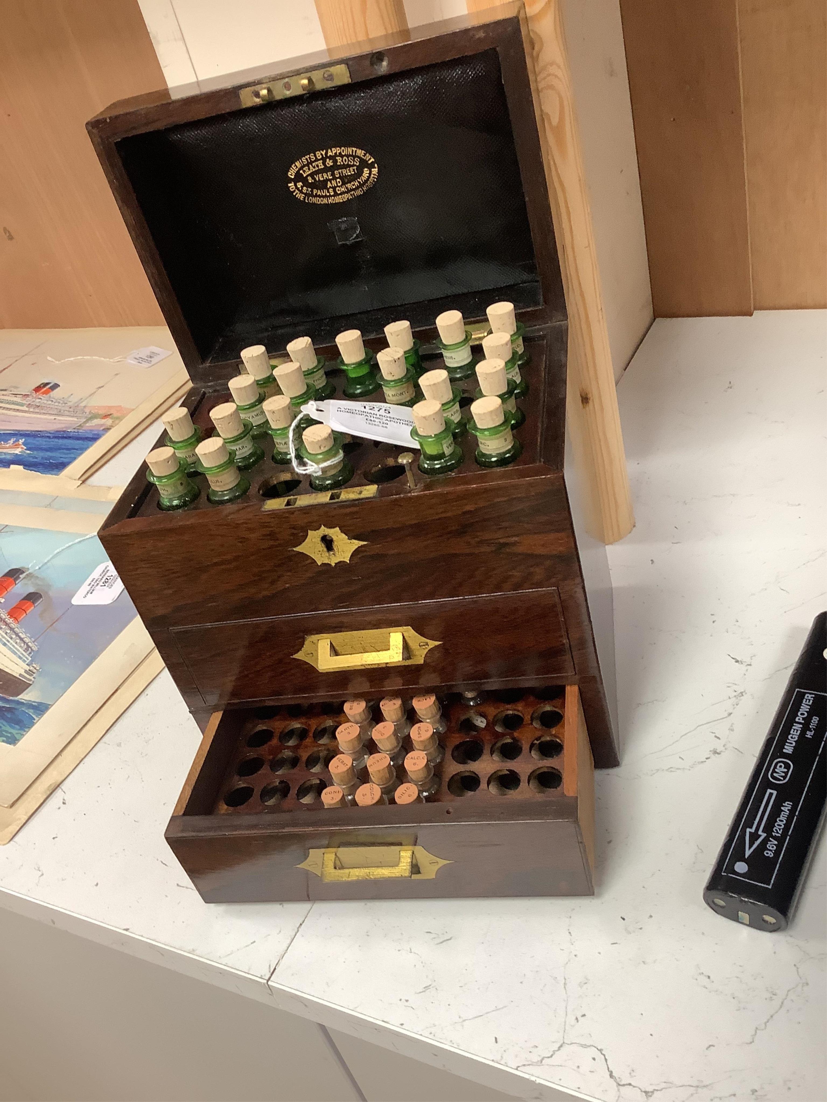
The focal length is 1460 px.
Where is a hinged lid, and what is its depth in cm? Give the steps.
Pixel: (340, 193)
Opposite edges: (128, 226), (542, 160)
Apparent size = √((542 - 128)² + (226 - 160)²) = 419 px
Physical size ≈ 19.0 cm
Distance from the camera = focal length × physical size / apparent size = 1460 × 19.0 / 419 = 66.2 cm
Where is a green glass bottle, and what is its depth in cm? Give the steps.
Pixel: (434, 439)
Opposite edges: (425, 400), (444, 473)
Apparent size = √((444 - 425)² + (473 - 400)²) = 75 px
Physical size ≈ 2.9 cm
Distance from the camera = focal length × physical size / apparent size = 1460 × 2.9 / 75 = 56.5 cm
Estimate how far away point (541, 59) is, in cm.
63.5
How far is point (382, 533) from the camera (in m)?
0.57
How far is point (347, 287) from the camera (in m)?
0.70
